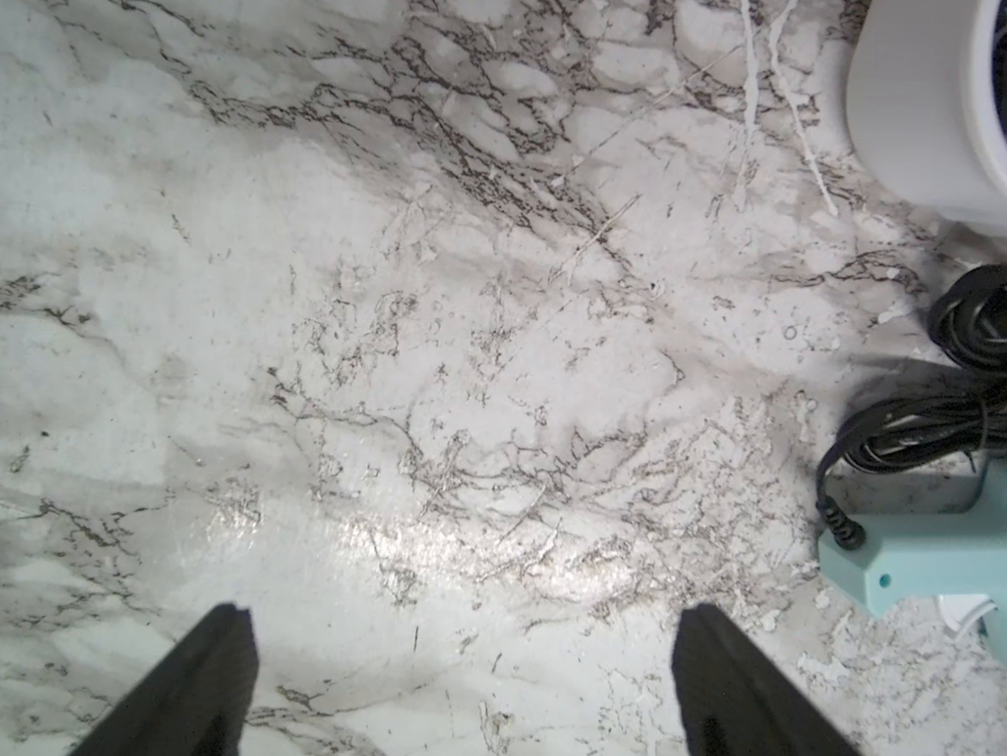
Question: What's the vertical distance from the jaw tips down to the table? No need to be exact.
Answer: ~0.12 meters

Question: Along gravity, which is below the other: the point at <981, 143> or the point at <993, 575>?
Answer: the point at <993, 575>

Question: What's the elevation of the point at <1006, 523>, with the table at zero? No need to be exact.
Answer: ~0.02 meters

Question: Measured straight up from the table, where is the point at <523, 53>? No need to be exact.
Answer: ~0.00 meters

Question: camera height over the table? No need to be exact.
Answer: ~0.21 meters

